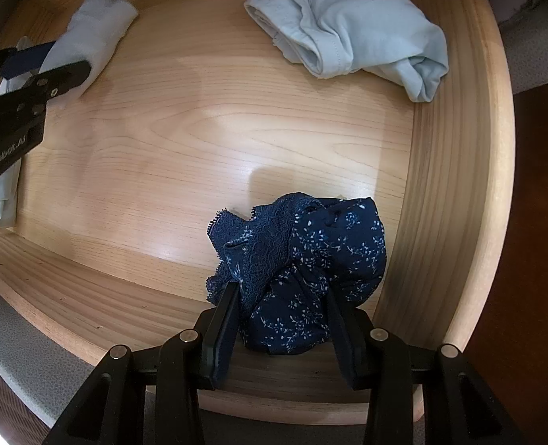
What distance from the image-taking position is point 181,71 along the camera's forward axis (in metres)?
0.121

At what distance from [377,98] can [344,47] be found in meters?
0.043

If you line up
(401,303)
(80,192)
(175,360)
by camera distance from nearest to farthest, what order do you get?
(175,360) < (401,303) < (80,192)

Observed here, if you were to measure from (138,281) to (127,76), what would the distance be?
138 mm

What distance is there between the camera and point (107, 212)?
0.447ft

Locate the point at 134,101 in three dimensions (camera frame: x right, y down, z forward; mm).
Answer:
(-90, -77, 125)

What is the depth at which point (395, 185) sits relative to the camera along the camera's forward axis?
0.125 metres

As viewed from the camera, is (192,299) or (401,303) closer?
(401,303)

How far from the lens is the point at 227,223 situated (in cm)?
11.2

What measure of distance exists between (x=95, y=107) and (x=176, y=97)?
2.77 inches

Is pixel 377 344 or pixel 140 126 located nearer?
pixel 377 344

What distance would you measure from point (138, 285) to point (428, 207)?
17.6cm

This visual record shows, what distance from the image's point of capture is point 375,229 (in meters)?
0.093

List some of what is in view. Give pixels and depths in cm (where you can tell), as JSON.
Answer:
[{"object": "wooden drawer", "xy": [455, 179]}, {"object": "navy floral lace underwear", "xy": [308, 271]}, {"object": "pale blue crumpled garment", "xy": [355, 24], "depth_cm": 7.7}]

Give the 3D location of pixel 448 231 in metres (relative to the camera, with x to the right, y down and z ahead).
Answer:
(0.071, 0.003, 0.082)

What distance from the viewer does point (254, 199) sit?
0.427ft

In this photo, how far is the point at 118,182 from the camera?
13.3cm

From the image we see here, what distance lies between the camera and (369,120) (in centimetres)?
12.0
